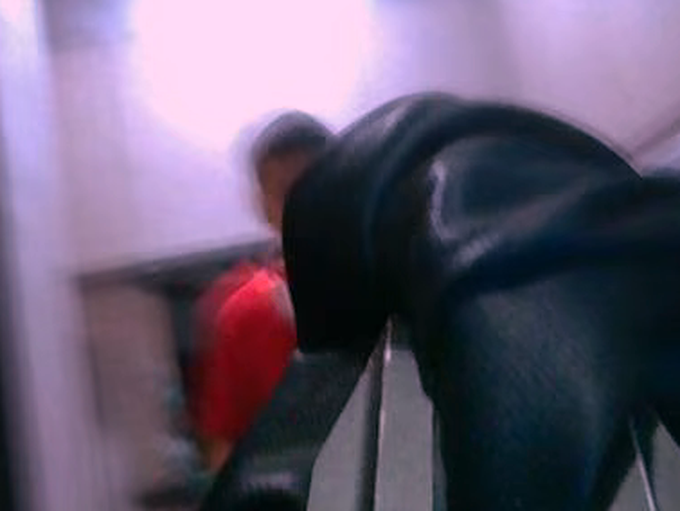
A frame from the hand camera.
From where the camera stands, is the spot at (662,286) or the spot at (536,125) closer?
the spot at (662,286)

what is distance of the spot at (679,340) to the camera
8.5 centimetres

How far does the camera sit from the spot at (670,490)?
6.8 centimetres

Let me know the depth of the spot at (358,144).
11.4 centimetres

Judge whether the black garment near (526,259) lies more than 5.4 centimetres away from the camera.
yes

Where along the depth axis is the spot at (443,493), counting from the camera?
7.0 centimetres

